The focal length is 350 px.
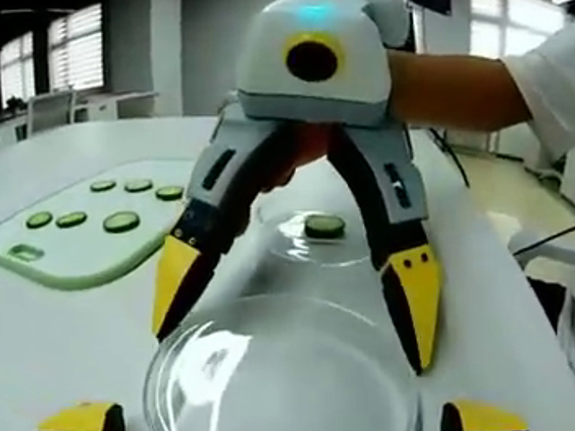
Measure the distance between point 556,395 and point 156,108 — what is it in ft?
14.764

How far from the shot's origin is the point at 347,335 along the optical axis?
0.165m

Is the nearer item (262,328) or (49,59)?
(262,328)

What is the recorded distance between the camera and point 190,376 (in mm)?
137

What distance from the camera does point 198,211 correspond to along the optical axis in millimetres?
166

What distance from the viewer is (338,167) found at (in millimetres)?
194

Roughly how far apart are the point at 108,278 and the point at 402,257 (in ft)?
0.587

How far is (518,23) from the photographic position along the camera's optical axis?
340.5 cm

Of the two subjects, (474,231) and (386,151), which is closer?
(386,151)

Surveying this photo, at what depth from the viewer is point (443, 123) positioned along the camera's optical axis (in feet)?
0.871

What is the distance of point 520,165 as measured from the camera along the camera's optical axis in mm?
3935

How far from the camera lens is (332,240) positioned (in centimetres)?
26.0

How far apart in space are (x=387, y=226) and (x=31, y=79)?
20.195ft

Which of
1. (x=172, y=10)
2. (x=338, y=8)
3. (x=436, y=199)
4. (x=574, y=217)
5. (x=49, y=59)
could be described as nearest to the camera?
(x=338, y=8)

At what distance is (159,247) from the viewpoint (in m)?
0.246

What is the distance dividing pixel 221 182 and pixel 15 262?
188 mm

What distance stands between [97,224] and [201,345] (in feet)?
0.579

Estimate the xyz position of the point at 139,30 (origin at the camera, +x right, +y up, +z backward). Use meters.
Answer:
(-1.828, 2.366, -3.611)

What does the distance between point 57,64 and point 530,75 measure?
19.875 feet

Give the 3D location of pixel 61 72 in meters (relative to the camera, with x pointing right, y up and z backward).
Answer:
(-3.570, 2.357, -4.307)

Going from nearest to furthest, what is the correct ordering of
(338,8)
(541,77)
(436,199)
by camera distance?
(338,8) < (541,77) < (436,199)

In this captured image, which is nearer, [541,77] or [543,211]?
[541,77]

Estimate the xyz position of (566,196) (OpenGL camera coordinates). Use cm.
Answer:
(291.7, 25.7, -274.7)
